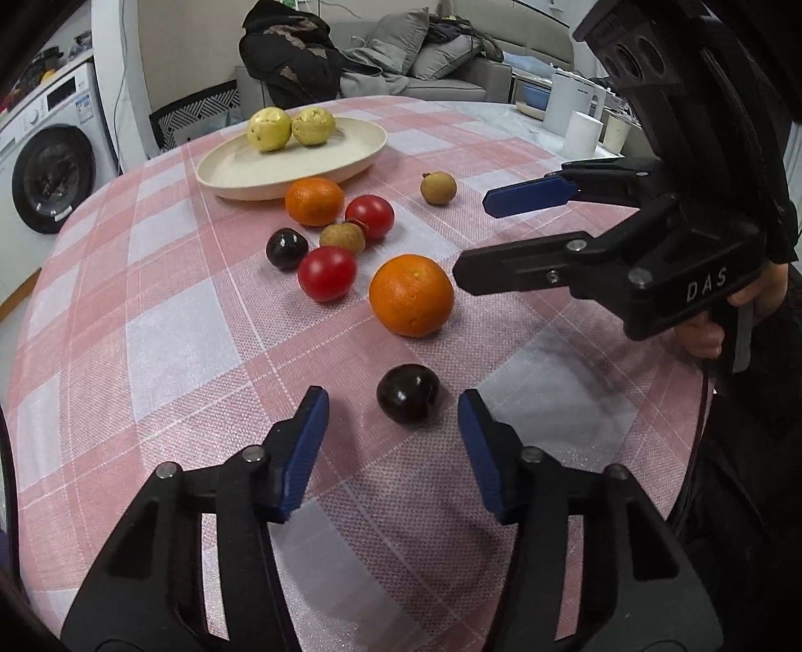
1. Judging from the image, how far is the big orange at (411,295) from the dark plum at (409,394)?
4.3 centimeters
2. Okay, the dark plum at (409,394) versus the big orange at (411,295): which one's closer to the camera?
The dark plum
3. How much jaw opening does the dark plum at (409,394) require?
2.4 centimeters
